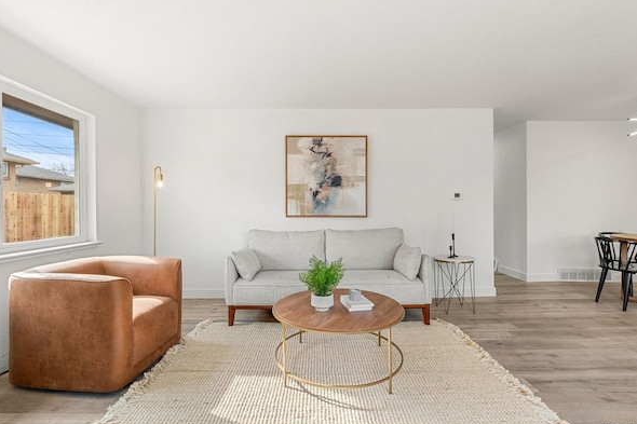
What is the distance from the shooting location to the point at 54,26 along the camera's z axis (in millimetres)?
2279

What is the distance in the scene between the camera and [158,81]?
328 centimetres

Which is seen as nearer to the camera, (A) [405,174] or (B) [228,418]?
(B) [228,418]

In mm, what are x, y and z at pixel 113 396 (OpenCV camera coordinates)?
(-1254, 1132, 2043)

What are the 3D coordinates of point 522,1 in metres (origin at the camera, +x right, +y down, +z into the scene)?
(1.24, -1.28, 1.94)

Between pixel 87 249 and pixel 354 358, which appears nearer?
pixel 354 358

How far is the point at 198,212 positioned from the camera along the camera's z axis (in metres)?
4.25

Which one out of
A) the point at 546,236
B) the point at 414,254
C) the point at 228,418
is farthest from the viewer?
the point at 546,236

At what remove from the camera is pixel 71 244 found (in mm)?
3152

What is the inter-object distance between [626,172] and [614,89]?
2.26 m

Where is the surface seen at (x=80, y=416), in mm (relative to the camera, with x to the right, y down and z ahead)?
(-1314, 1133, 1845)

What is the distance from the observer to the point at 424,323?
3.19 m

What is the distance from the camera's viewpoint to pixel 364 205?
4191 millimetres

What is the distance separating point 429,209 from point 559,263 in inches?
101

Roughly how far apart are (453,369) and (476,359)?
0.27 meters

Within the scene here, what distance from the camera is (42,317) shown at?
2028 mm

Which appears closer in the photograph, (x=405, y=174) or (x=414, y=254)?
(x=414, y=254)

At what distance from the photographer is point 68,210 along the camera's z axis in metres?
3.21

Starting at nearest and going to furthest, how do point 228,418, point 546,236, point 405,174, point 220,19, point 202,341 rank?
1. point 228,418
2. point 220,19
3. point 202,341
4. point 405,174
5. point 546,236

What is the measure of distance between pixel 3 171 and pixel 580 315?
17.7 feet

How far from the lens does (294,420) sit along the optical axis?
5.82 feet

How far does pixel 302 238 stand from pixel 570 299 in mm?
3410

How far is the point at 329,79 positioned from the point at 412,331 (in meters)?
2.53
